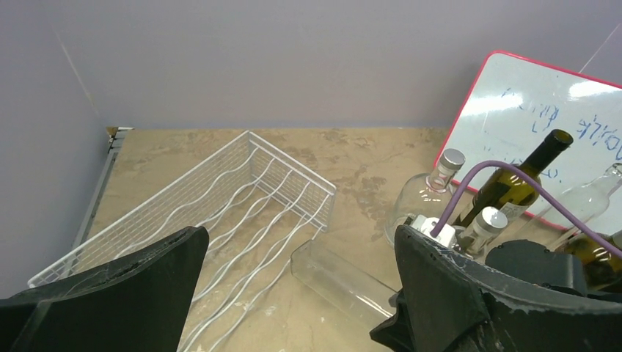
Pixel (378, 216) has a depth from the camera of 66 cm.
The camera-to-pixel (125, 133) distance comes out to 75 cm.
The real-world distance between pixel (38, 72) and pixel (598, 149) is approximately 105 cm.
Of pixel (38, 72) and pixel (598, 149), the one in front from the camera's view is pixel (38, 72).
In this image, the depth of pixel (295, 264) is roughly 58 cm.
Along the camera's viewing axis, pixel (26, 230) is 49 cm out.
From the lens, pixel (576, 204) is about 50 cm away.
